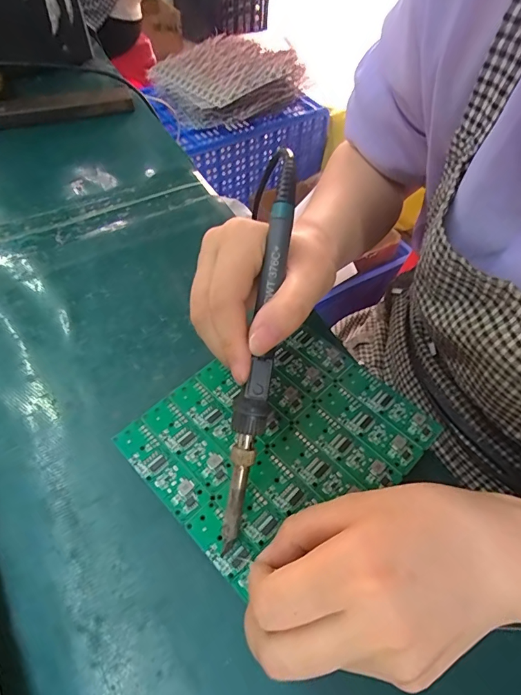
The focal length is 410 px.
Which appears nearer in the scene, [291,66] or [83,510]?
[83,510]

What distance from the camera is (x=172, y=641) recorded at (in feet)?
0.660

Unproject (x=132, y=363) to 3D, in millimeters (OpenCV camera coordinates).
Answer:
(-91, 12, 293)

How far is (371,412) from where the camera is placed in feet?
0.863

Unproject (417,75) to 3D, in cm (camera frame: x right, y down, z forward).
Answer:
(9.9, -17.2, 26.1)

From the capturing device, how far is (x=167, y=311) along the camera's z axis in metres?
0.321

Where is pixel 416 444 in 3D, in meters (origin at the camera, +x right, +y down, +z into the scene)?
(0.095, 0.059, 0.251)

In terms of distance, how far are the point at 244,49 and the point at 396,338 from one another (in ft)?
3.574

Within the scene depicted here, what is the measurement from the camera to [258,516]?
22.5cm

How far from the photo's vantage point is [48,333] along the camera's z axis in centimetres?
30.6

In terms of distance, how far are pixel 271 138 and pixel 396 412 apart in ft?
3.609

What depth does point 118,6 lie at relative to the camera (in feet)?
3.827

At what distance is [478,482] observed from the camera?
332 mm

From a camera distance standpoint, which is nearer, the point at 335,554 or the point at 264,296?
the point at 335,554

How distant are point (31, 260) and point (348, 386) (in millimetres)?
274

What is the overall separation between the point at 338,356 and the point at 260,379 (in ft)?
0.321

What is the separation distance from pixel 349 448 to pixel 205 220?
0.253 m

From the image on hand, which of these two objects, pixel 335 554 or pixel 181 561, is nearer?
pixel 335 554

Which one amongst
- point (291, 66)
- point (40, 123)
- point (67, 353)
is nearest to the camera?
point (67, 353)

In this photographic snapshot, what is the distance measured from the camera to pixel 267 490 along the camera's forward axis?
23.4cm

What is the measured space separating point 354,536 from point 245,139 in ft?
3.774

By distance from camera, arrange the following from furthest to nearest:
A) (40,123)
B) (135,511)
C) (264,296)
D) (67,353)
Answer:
1. (40,123)
2. (67,353)
3. (135,511)
4. (264,296)

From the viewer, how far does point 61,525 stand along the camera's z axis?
23.0cm
